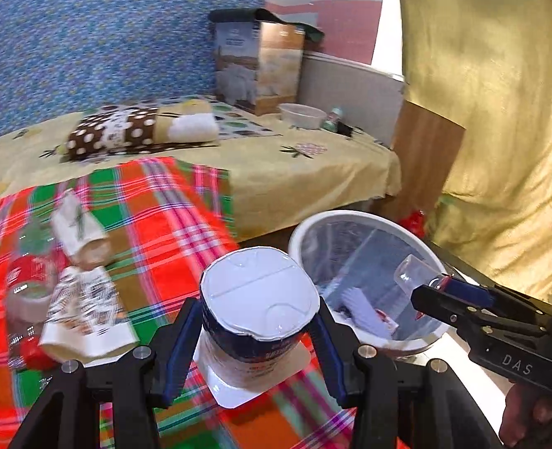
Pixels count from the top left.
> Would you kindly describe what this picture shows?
Black grippers, one holding a white-topped container and another a clear item, work near a plaid cloth with a bottle and crumpled cups, a bin, and a bed with a yellow cover.
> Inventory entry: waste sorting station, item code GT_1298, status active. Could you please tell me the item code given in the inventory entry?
GT_1298
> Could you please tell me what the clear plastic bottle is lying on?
The plaid cloth
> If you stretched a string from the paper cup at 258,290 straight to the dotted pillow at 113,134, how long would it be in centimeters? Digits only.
72.0
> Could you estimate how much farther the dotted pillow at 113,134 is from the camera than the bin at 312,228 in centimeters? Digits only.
22.9
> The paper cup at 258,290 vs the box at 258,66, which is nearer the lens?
paper cup
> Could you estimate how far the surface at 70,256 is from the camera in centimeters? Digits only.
18.9
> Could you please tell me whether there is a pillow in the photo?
Yes, there is.
